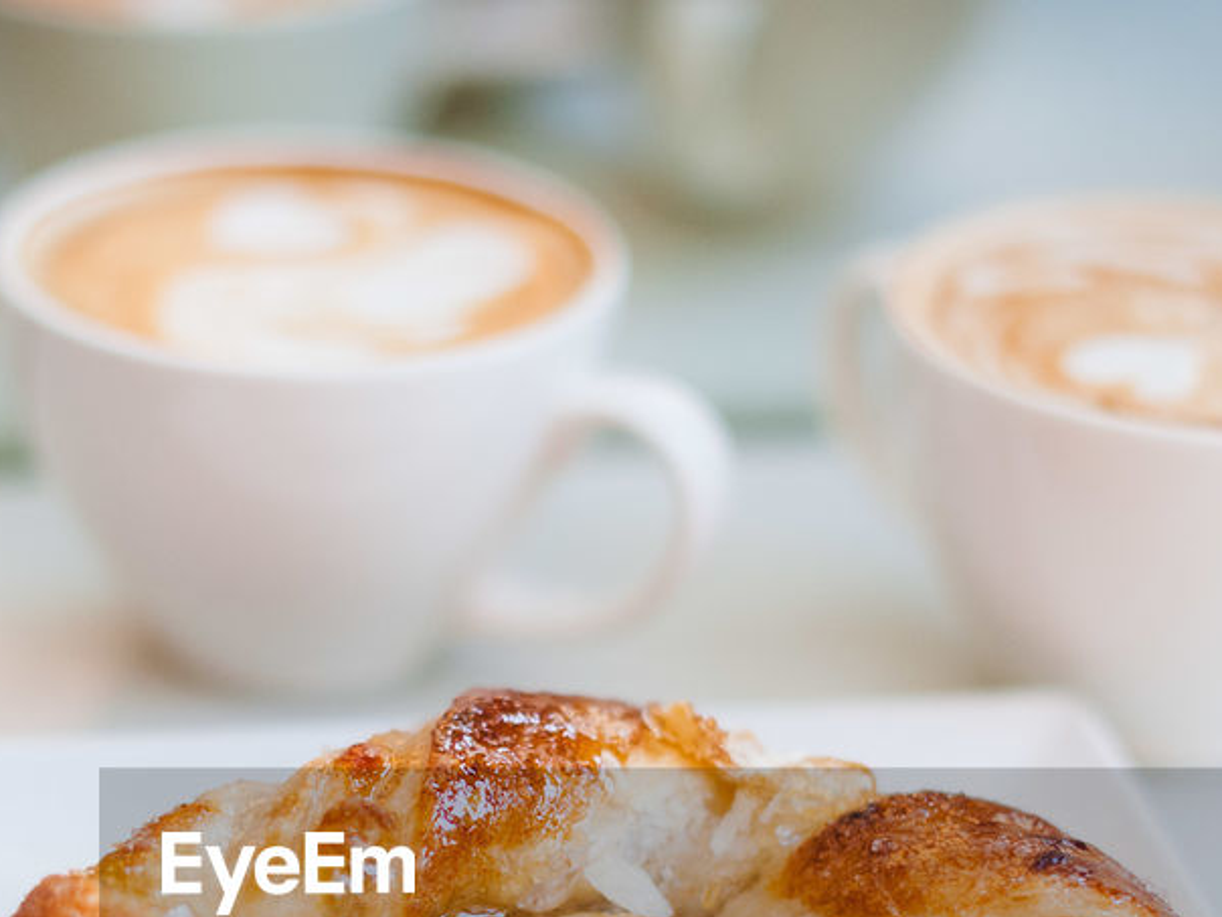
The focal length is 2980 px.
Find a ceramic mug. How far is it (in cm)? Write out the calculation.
Location: (338, 452)
Endpoints: (23, 399), (717, 503)
Apparent size = sqrt((717 - 23)**2 + (503 - 399)**2) = 702 px
True size ~ 10.8 cm
Depth = focal length * true size / apparent size = 2980 * 10.8 / 702 = 45.8 cm
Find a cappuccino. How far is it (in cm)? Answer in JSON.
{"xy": [1198, 314], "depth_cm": 46.8}
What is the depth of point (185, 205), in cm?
50.0
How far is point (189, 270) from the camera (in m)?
0.480
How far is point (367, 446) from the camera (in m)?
0.446
